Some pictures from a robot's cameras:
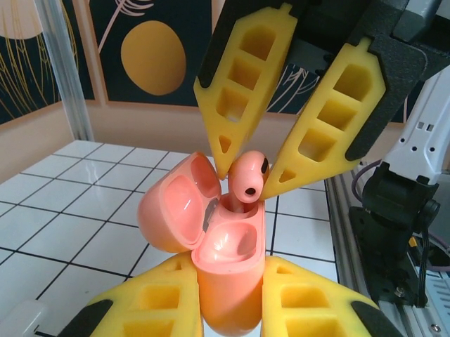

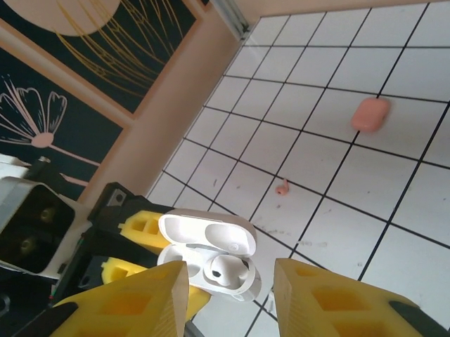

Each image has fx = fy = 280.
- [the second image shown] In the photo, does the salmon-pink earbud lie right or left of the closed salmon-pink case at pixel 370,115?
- left
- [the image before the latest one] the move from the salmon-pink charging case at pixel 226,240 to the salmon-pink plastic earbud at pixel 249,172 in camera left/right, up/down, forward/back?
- right: 0.9 cm, up: 2.2 cm and forward: 1.2 cm
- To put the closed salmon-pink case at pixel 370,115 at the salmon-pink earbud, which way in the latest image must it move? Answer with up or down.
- down
